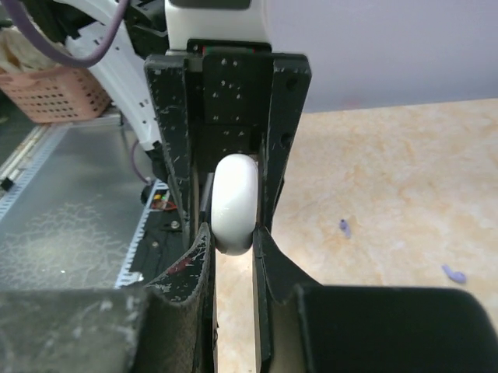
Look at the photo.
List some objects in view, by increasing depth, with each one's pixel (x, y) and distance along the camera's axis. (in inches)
- small purple object: [459, 277], 16.8 in
- small purple object: [343, 225], 20.4 in
- pink plastic basket: [58, 94], 31.7 in

